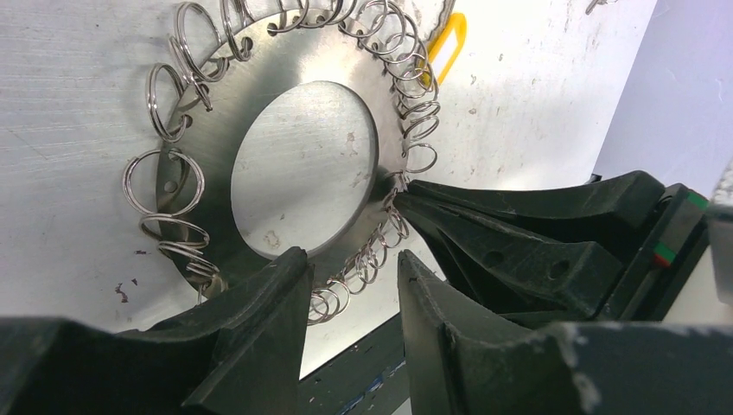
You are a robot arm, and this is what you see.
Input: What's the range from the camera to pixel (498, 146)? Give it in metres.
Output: The depth is 0.323 m.
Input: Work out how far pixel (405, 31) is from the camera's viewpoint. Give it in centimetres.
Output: 18.7 cm from the camera.
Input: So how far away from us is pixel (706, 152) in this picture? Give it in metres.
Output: The depth is 0.599 m.
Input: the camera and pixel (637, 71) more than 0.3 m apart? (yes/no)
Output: Yes
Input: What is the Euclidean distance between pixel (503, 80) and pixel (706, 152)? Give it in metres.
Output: They're about 0.547 m apart.
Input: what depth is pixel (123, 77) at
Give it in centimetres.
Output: Close to 10.8 cm.
